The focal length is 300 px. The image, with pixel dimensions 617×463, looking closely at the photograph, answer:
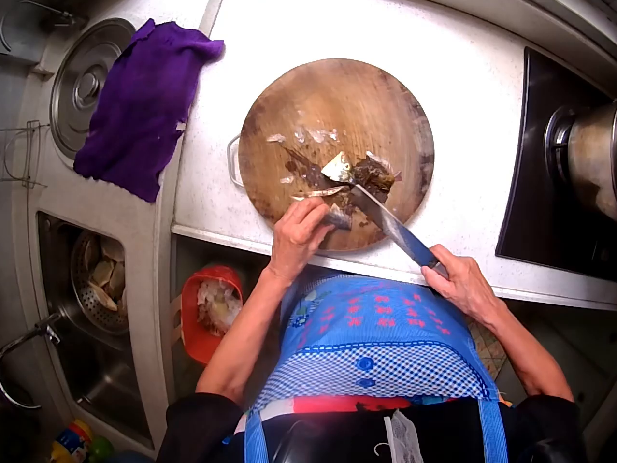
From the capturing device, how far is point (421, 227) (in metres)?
0.509

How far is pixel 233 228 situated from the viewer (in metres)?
0.550

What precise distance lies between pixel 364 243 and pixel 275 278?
6.27 inches

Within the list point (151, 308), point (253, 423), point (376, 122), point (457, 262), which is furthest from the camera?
point (151, 308)

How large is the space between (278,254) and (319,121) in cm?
22.1

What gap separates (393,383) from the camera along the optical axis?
0.228 meters

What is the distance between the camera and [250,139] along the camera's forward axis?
0.478 meters

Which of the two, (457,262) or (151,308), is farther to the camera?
(151,308)

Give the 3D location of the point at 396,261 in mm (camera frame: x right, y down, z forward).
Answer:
(162, 57, 530)

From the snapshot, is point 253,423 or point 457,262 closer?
point 253,423

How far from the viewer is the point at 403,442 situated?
0.558ft

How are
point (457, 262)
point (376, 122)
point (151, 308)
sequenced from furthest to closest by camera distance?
point (151, 308), point (376, 122), point (457, 262)

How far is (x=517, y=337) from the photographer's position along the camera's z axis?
308mm

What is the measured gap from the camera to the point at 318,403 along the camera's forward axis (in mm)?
223

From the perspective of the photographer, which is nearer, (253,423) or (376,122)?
(253,423)

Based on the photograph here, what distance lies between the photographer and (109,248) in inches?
28.31

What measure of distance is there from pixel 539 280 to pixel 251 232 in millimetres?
610

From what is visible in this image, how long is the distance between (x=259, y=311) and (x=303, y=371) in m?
0.173

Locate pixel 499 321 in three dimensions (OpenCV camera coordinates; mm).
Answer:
(253, 122, 325)

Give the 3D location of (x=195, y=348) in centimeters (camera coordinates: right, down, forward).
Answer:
(-31.3, 31.9, 73.3)

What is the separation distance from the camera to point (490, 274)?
1.677 ft

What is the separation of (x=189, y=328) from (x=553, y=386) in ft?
2.595

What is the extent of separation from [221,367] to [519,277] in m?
0.578
